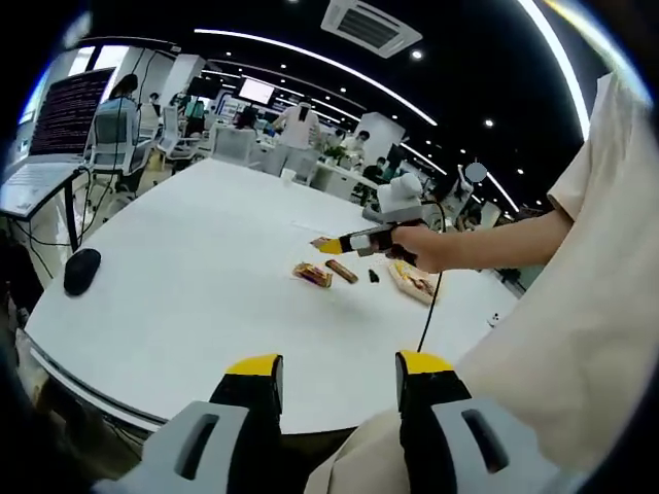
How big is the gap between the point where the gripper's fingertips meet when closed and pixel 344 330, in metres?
0.270

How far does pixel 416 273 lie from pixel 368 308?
1.049 ft

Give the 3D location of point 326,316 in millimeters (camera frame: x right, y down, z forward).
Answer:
(-17, 115, 394)

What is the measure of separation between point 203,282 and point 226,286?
0.044m

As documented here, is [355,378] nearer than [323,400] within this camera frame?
No

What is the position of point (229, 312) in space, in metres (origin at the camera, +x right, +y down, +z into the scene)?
(-0.171, 0.093, 0.312)

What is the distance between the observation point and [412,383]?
0.077 m

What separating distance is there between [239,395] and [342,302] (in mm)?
386

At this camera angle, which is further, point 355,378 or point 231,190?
point 231,190

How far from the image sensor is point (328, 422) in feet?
0.720

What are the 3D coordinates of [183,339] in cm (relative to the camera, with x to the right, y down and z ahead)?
(-21.1, 11.8, 23.3)

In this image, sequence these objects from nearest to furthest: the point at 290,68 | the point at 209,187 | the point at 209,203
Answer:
the point at 209,203, the point at 209,187, the point at 290,68

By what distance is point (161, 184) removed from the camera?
1.873 feet

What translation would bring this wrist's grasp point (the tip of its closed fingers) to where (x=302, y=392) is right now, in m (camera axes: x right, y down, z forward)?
(-0.043, 0.134, 0.123)

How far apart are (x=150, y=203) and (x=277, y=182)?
67.8cm

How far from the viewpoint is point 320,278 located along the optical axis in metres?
0.456

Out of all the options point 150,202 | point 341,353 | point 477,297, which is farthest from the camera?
point 477,297

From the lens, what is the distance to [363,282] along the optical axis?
54.6 cm

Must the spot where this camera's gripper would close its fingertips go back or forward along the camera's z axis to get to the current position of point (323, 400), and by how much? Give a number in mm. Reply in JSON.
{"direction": "forward", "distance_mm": 122}

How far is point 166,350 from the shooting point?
20.4 centimetres

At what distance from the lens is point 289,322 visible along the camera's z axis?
34.7 centimetres

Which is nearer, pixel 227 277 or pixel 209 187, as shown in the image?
pixel 227 277

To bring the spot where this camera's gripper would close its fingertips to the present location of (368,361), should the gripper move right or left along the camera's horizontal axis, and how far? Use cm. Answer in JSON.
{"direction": "right", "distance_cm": 5.6}

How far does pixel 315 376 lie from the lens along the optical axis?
27.7 cm

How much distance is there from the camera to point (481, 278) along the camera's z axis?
3.458 feet

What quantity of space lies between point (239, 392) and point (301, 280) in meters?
0.391

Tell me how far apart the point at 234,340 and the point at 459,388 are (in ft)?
0.963
